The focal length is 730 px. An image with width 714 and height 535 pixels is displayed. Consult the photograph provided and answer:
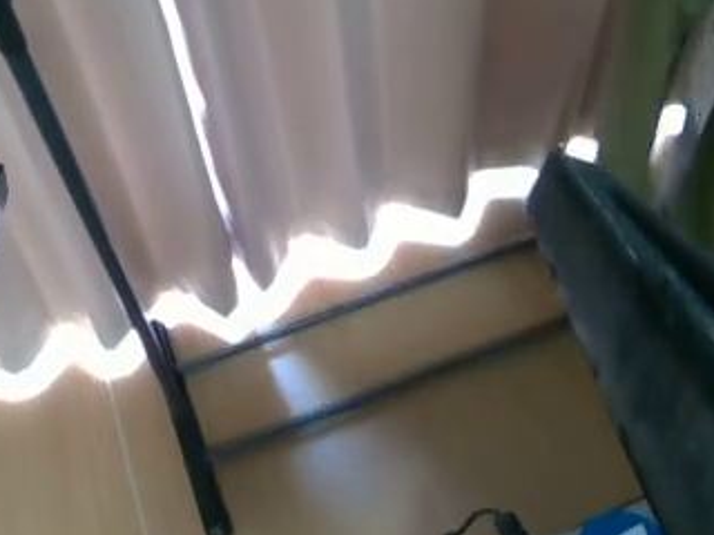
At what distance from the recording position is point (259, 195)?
1.08m

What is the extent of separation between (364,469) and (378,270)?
1.120 feet

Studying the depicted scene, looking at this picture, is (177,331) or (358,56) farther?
(177,331)

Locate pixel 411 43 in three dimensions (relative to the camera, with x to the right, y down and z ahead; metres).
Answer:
(0.069, -0.299, 0.982)

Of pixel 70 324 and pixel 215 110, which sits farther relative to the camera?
pixel 70 324

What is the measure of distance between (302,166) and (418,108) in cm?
18.8

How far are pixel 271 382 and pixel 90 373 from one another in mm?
310

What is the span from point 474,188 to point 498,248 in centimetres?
11.0

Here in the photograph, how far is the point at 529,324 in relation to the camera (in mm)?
1232

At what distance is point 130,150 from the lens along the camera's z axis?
95.4 centimetres

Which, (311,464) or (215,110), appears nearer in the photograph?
(215,110)

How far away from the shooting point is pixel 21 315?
1.09 meters

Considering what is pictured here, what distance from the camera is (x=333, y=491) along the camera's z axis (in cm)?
109.3

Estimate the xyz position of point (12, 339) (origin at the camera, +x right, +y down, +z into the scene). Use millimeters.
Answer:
(-554, 120, 1107)

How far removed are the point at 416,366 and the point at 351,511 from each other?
24.5cm

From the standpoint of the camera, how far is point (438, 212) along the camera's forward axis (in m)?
1.31

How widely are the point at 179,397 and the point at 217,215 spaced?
27.9 cm

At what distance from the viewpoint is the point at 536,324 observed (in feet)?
4.04

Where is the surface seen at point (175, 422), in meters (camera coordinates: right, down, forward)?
(-0.281, 0.239, 1.109)

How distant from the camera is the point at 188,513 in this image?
107.0cm

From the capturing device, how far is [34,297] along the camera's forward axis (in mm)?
1097
